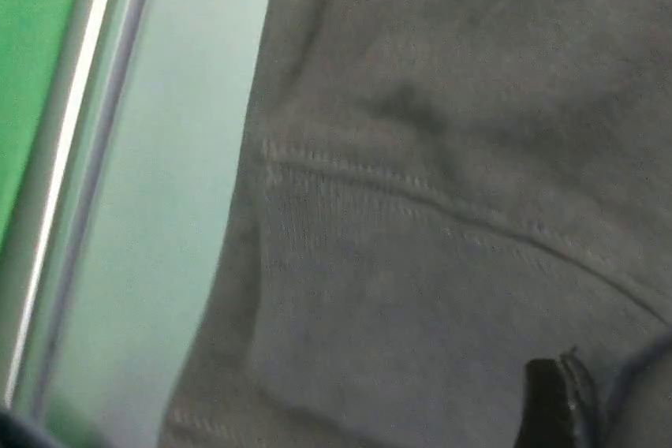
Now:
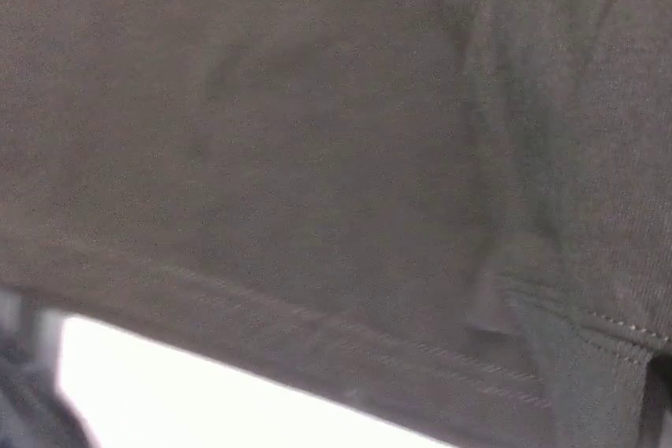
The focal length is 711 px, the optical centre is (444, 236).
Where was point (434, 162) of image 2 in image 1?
out of view
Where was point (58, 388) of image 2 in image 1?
out of view
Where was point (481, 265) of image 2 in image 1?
out of view
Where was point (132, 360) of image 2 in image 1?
out of view
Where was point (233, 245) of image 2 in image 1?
out of view
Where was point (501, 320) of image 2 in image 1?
out of view
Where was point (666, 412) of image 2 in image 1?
on the gripper
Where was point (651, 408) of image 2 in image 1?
on the gripper
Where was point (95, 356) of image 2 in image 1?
out of view
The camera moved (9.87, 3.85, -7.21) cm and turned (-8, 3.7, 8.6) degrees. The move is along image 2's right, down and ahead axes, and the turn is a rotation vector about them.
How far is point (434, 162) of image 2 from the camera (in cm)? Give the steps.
Same point in image 1: out of view, so can't triangulate
Estimated depth ≈ 19.4 cm
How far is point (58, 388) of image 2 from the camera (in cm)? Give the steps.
Same point in image 1: out of view, so can't triangulate
Estimated depth ≈ 26.0 cm
